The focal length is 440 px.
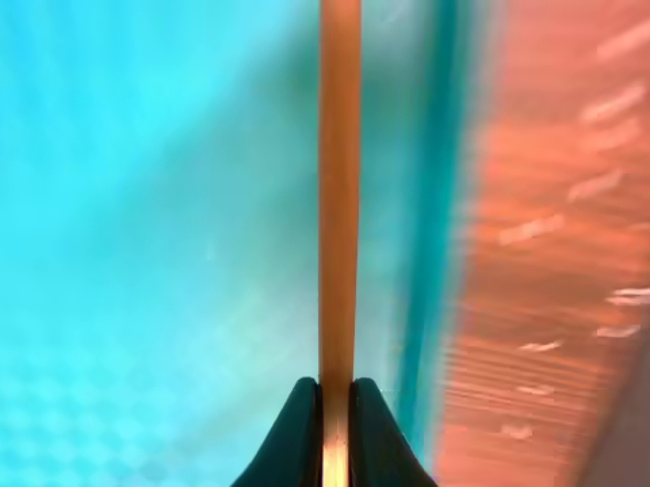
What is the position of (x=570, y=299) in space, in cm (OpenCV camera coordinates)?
(9.5, 2.2, 16.7)

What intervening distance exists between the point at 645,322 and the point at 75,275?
0.750 feet

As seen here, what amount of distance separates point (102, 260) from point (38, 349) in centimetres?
5.8

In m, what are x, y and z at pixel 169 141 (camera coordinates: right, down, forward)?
(-0.056, -0.037, 0.160)

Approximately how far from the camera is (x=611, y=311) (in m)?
0.17

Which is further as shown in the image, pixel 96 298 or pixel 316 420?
pixel 96 298

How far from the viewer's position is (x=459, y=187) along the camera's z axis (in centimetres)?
15.7

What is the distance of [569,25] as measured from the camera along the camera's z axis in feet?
0.45

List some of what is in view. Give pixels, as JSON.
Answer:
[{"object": "chopstick", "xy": [339, 163]}]

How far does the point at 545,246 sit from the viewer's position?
0.16m

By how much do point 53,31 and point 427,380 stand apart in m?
0.19

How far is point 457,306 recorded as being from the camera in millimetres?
173

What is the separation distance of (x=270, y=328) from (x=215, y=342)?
0.082 ft

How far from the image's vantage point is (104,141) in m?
0.16

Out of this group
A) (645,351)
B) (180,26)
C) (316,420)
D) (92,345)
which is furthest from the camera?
(92,345)

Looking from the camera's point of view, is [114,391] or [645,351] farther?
[114,391]

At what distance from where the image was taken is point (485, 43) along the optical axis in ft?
0.46

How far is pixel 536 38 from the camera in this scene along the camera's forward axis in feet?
0.46
